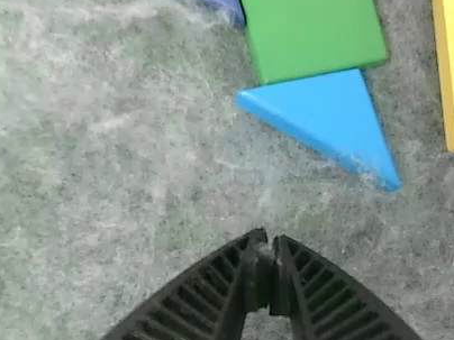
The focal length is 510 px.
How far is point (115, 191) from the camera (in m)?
0.128
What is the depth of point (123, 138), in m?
0.130
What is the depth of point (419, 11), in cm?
14.4
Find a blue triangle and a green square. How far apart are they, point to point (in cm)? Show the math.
Blue triangle: at (327, 120), depth ~ 12.9 cm
Green square: at (310, 6), depth ~ 13.2 cm
Difference across the image ~ 3.0 cm
Depth difference = 13.2 - 12.9 = 0.3 cm
Straight-line distance = sqrt(difference across the image**2 + depth difference**2) = sqrt(3.0**2 + 0.3**2) = 3.0 cm
